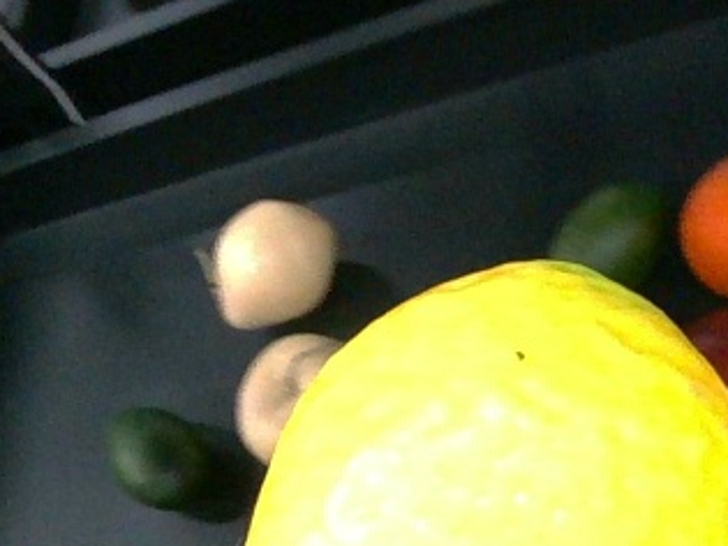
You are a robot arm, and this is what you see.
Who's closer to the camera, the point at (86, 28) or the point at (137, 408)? The point at (137, 408).
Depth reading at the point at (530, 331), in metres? Approx. 0.074 m.
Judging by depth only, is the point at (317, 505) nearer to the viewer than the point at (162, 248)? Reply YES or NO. YES.
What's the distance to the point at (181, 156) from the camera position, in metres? Approx. 0.758 m.
